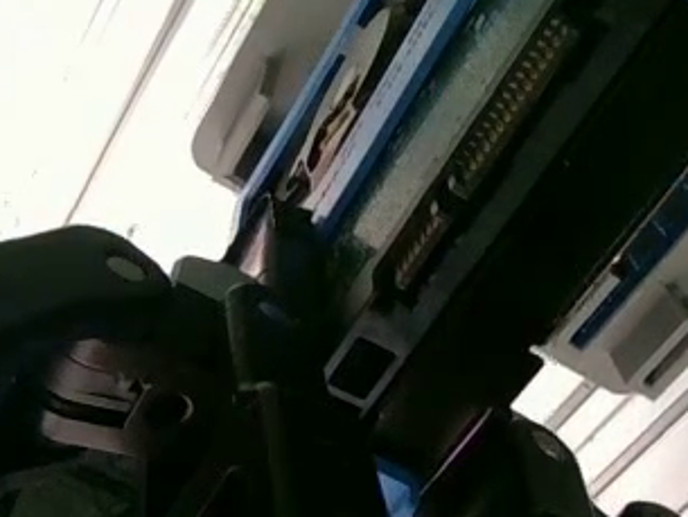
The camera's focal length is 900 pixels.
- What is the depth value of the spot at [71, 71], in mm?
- The spot at [71, 71] sits about 323 mm away.
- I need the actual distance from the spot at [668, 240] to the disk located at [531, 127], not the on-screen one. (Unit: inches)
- That's roughly 9.0 in.
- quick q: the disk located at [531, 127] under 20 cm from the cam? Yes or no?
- yes
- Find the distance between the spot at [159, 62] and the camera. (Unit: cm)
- Approximately 32.1 cm.
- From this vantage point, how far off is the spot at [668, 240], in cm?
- It's about 31.8 cm away.
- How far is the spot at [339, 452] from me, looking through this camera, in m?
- I'd estimate 0.090 m.
